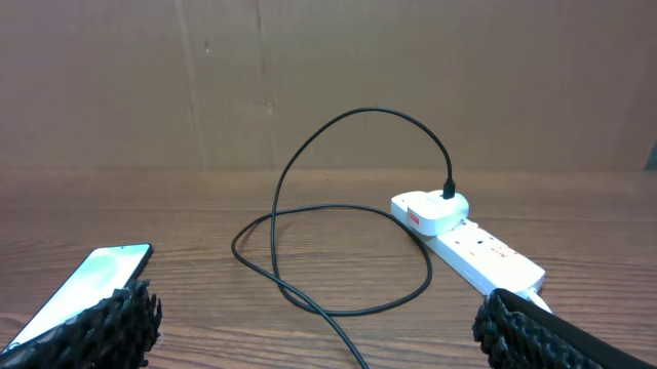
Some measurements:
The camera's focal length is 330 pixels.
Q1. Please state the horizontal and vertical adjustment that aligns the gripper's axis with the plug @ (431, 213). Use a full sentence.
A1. In the tool frame, pointing the fingers straight at the plug @ (431, 213) calls for a shift of 11.9 cm right and 11.8 cm down.

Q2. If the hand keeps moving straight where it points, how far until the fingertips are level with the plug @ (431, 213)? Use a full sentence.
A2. The approach depth from the fingertips to the plug @ (431, 213) is about 25.9 cm.

